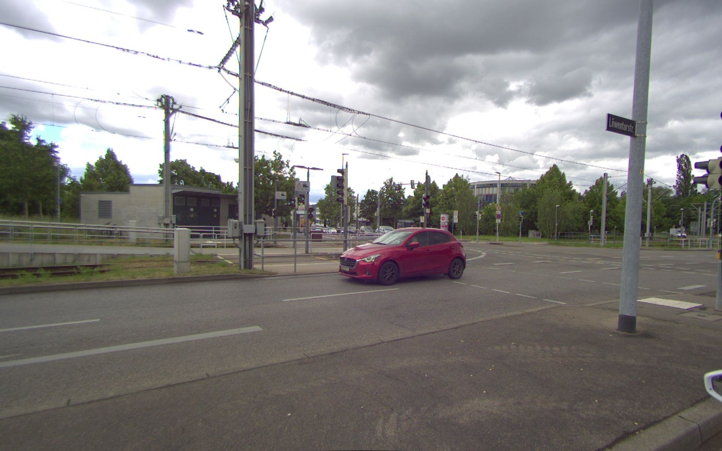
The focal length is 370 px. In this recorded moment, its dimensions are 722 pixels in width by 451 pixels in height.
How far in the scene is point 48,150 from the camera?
2554 centimetres

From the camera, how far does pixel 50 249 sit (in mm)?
13160

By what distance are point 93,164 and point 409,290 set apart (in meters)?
44.8

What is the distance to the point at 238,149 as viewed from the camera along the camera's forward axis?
1112 centimetres

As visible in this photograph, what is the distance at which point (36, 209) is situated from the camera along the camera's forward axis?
3253 centimetres

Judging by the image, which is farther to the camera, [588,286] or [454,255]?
[454,255]

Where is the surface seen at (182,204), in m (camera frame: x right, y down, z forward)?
(-13.62, -1.73, 27.87)

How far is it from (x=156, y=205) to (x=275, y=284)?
73.8 feet

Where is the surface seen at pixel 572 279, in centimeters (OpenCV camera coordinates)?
(604, 144, 1074)

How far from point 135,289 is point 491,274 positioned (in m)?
9.49

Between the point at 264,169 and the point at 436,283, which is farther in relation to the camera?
the point at 264,169

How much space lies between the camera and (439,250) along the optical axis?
10.6 metres

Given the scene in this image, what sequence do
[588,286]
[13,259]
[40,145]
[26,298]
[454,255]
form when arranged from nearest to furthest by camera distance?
[26,298] → [588,286] → [454,255] → [13,259] → [40,145]

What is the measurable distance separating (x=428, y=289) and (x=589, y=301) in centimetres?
327

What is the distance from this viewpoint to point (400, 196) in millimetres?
77880

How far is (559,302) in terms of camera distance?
679 cm

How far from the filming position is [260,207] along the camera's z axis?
31.8 m

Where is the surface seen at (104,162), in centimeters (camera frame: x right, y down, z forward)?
(-2898, -707, 4139)

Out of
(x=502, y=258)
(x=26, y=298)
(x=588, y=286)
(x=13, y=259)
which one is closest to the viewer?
(x=26, y=298)

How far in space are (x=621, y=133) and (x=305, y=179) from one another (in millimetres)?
14622

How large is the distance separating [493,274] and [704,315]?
17.6ft

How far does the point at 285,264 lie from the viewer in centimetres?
1297

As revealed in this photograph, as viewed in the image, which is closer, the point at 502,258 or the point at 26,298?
the point at 26,298
